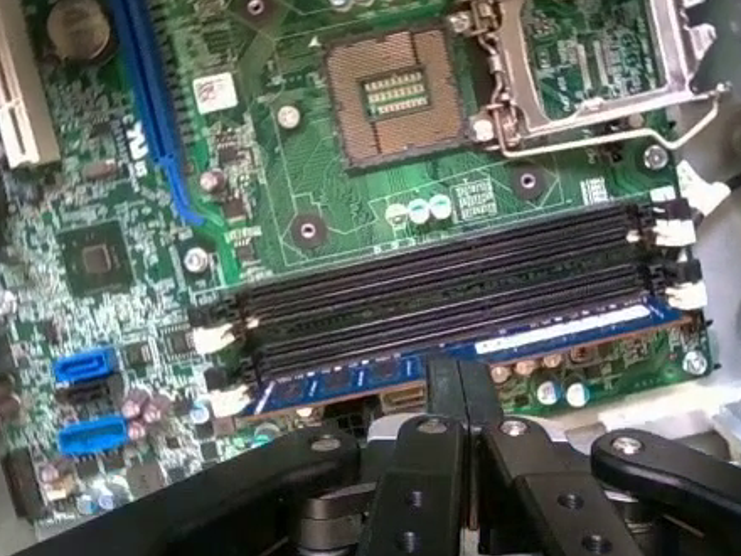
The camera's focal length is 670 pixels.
(1) For reaching the motherboard near (238, 187), does the square processor socket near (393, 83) go up or down in the picture?
Solution: down
(2) In the photo, is the square processor socket right or left of the motherboard near (238, 187)?
Solution: right
(3) Is the square processor socket wider than a width of 0.06 m? (Y/N)
Solution: N
